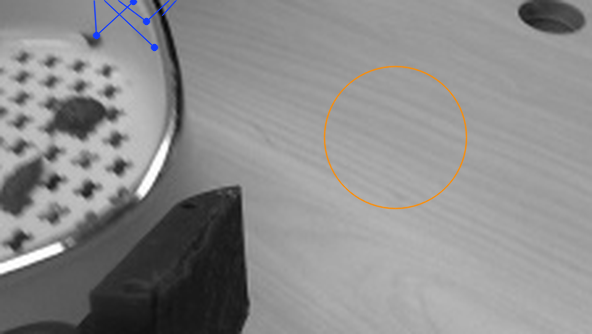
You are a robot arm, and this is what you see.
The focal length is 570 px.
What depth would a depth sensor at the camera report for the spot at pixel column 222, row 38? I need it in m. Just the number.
0.408
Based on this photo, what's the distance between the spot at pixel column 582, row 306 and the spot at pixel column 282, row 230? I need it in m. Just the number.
0.148
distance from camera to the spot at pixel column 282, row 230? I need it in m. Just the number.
0.289
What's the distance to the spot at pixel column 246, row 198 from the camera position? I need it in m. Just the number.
0.306
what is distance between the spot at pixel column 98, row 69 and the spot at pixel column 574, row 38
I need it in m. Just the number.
0.320
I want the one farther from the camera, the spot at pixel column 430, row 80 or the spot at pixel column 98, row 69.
spot at pixel column 430, row 80
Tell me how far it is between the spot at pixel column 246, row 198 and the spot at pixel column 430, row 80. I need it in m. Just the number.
0.145
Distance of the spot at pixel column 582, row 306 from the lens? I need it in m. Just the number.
0.244
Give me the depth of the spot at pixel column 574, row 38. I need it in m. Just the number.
0.384
